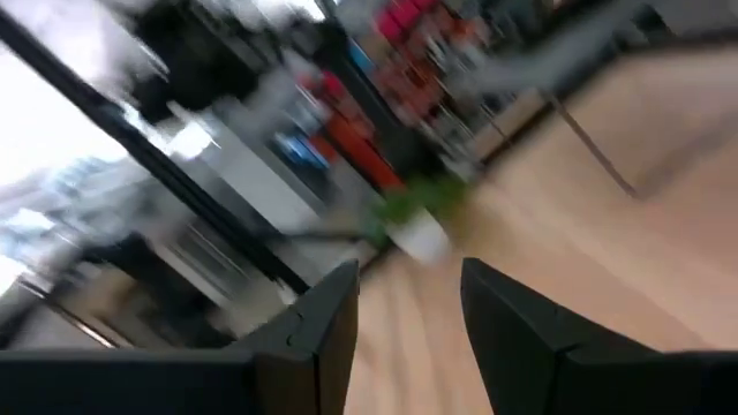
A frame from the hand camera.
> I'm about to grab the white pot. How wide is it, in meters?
Around 0.063 meters.
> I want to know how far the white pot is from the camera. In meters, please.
Around 0.552 meters.
